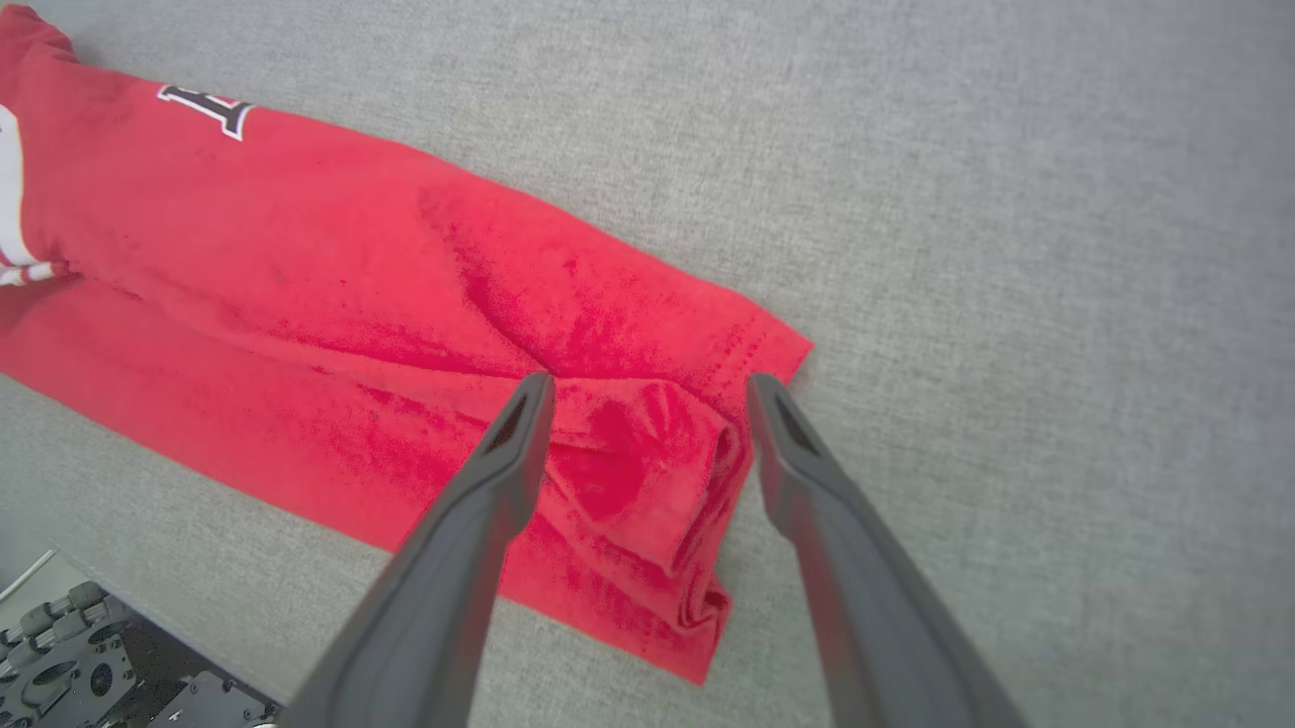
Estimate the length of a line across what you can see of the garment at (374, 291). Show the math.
True size ≈ 13.3 cm
Endpoints: (283, 508), (431, 157)
Apparent size = √((431 − 283)² + (508 − 157)²) = 381 px
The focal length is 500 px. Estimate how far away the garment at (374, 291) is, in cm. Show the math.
Distance = focal length × true size ÷ apparent size = 500 × 13.3 ÷ 381 = 17.5 cm
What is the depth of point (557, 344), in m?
0.15
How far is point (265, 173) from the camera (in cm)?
18.9
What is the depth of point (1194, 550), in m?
0.12
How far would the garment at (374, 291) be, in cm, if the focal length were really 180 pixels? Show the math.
Distance = focal length × true size ÷ apparent size = 180 × 13.3 ÷ 381 = 6.3 cm
